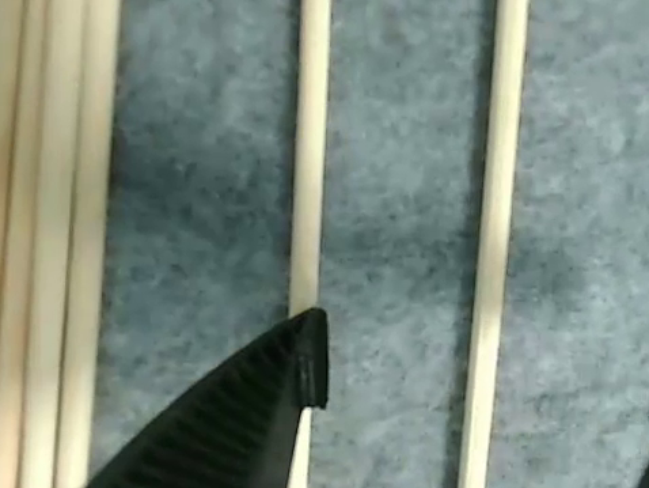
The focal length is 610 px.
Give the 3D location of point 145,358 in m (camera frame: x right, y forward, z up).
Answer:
(-0.037, 0.131, -0.023)

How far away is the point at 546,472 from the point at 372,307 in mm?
56

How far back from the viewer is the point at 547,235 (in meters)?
0.128

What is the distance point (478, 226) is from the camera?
0.419ft

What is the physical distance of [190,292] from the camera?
0.130 metres

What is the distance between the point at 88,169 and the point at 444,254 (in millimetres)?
74

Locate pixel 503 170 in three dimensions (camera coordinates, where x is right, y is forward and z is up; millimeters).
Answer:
(37, 124, 15)

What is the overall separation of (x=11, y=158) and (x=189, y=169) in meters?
0.033

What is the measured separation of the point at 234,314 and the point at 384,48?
63 mm

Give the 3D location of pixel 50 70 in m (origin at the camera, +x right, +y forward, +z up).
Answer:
(-0.052, 0.120, 0.033)

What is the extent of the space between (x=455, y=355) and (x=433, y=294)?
0.015m

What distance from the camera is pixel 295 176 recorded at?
0.124 metres

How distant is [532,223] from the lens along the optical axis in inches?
5.04

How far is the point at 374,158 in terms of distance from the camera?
125 mm

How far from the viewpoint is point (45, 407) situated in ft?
0.428

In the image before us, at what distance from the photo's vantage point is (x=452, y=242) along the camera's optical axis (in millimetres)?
128

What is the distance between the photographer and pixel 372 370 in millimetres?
133

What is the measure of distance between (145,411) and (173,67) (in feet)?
0.233
